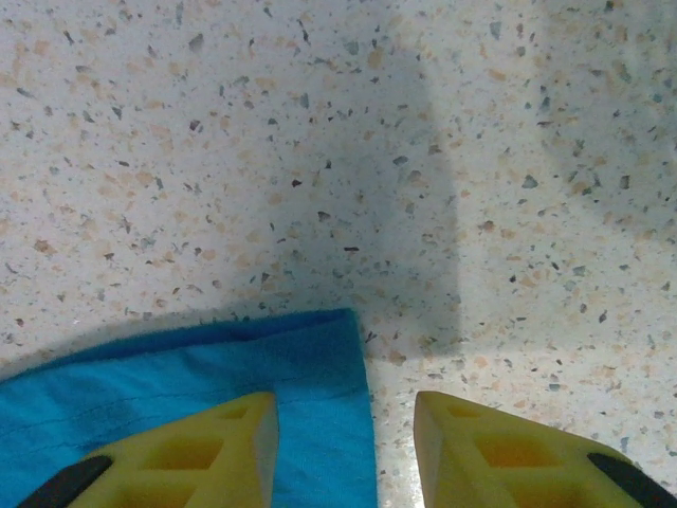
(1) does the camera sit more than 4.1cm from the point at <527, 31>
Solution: Yes
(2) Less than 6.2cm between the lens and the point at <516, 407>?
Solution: No
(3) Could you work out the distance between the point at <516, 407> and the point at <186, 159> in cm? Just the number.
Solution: 10.5
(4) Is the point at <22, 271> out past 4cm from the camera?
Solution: Yes
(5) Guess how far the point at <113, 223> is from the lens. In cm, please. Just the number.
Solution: 9.9
